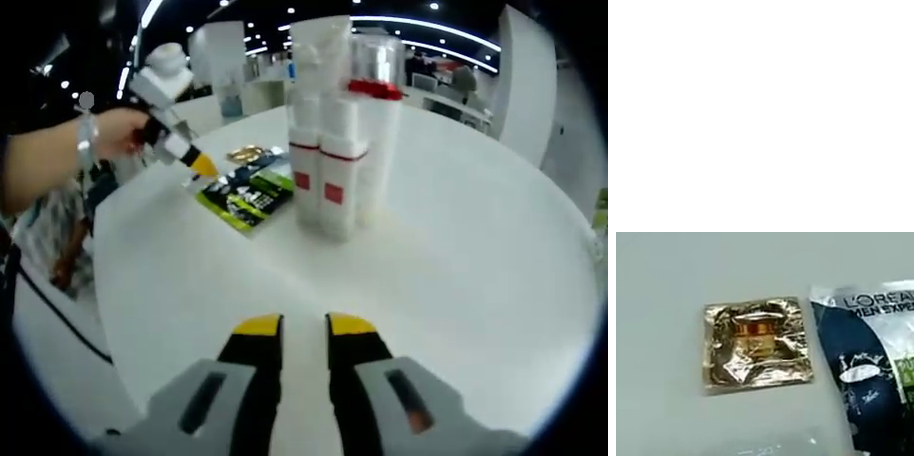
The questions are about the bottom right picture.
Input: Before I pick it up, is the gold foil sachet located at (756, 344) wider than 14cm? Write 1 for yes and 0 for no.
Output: 0
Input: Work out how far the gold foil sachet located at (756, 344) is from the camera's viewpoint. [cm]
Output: 16.3cm
